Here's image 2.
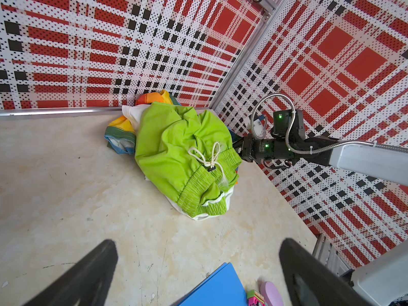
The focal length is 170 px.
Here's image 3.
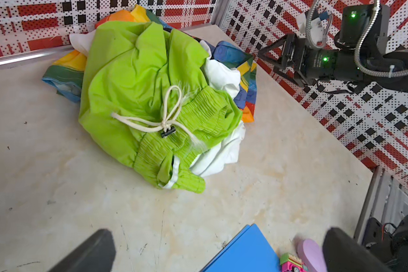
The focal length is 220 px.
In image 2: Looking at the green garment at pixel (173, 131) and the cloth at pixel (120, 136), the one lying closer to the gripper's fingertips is the green garment.
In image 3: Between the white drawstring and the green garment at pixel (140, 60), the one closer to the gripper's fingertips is the white drawstring.
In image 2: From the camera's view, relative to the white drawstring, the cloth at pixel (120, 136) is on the left.
